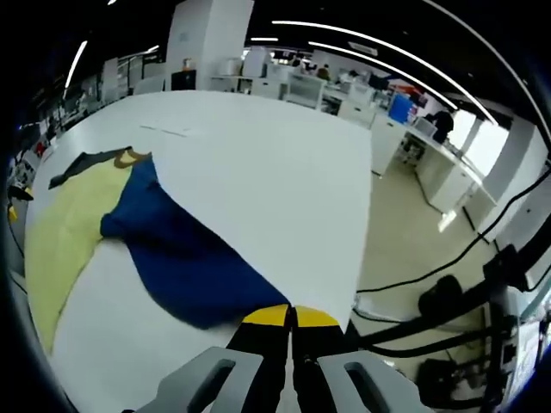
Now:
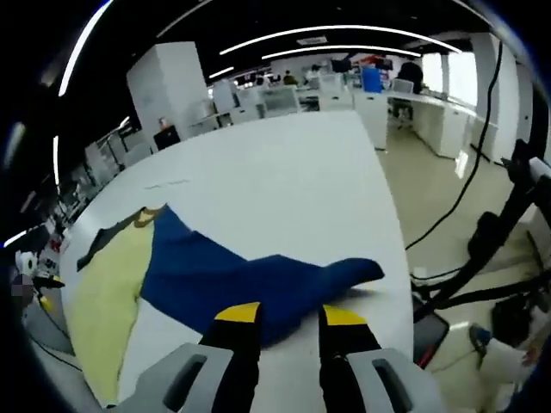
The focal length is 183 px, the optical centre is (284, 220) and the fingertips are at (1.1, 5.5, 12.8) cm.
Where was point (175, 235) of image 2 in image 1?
[147, 189]
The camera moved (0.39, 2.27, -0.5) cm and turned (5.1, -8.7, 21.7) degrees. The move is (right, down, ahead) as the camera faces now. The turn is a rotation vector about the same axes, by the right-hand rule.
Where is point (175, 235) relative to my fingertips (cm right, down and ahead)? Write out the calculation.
Match in image 1: (147, 189)
Lens distortion: too large to triangulate
Depth by eye ≈ 26.0 cm
Right of the camera ≈ -18.0 cm
Down from the camera ≈ 2.5 cm
From the fingertips = (right, down, depth) - fingertips = (-18.0, 2.5, 26.0) - (1.1, 5.5, 12.8) = (-19.1, -3.0, 13.2) cm
Between the fingers? no
